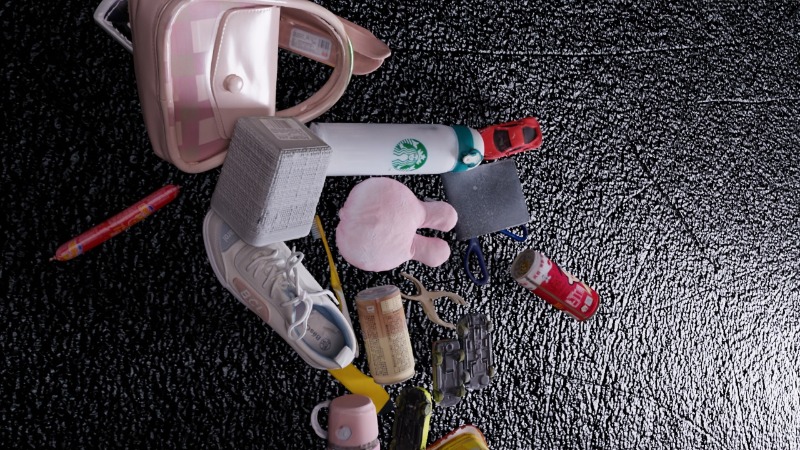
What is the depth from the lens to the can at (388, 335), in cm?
73.1
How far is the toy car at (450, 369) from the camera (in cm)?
77.8
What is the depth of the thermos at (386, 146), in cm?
72.7
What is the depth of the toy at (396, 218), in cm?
73.7
